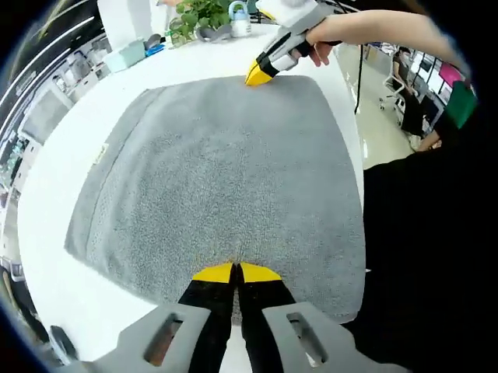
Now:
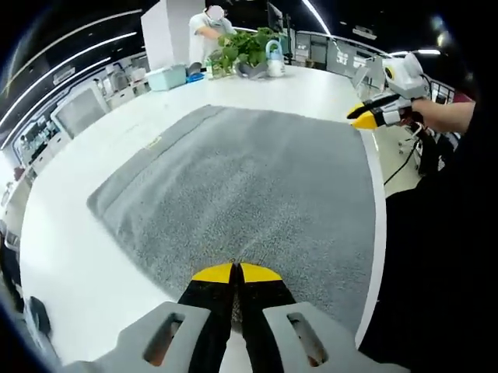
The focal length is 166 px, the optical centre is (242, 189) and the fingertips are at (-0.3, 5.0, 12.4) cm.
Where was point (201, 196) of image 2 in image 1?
[171, 201]
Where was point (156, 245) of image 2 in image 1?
[150, 271]
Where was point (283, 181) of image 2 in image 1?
[251, 160]
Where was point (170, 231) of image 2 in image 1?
[156, 252]
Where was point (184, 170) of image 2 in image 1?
[142, 176]
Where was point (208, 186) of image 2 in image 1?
[173, 187]
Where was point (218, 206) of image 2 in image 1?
[192, 208]
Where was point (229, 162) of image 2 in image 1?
[186, 151]
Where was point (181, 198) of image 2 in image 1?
[151, 211]
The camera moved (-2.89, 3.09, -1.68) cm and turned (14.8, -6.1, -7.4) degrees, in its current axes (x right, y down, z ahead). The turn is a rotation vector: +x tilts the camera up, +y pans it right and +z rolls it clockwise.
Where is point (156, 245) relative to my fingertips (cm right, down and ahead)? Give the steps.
Same point in image 1: (150, 271)
Lens distortion: too large to triangulate
Depth by eye ≈ 13.0 cm
Right of the camera ≈ -7.8 cm
Down from the camera ≈ 5.2 cm
Offset = (right, down, depth) − fingertips = (-7.8, 5.2, 13.0) − (-0.3, 5.0, 12.4) = (-7.5, 0.2, 0.6) cm
Between the fingers? no
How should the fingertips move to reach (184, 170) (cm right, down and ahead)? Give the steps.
Same point in image 1: (142, 176)
Lens distortion: too large to triangulate
Depth by eye ≈ 19.7 cm
Right of the camera ≈ -7.3 cm
Down from the camera ≈ -2.3 cm
Offset = (right, down, depth) − fingertips = (-7.3, -2.3, 19.7) − (-0.3, 5.0, 12.4) = (-7.0, -7.3, 7.3) cm
Between the fingers? no
